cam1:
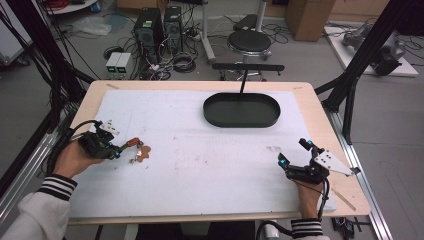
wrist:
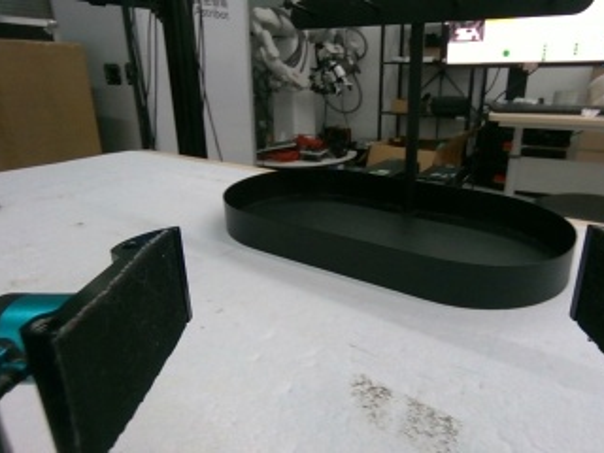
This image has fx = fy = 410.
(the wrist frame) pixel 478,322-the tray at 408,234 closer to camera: Pixel 478,322
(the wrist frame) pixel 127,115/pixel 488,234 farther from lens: Pixel 127,115
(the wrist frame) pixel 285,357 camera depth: 208 mm
